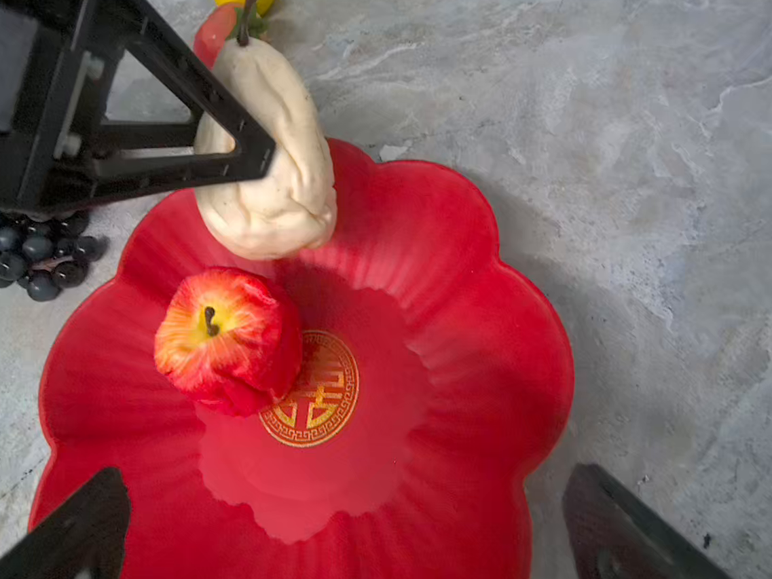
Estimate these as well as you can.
If the goal is to get the red apple farther from the photo's vertical midline, should I tap its right or left side?
=> Right
From the camera's view, which way would the red apple have to be slid to move it away from the gripper, left or right?
=> Left
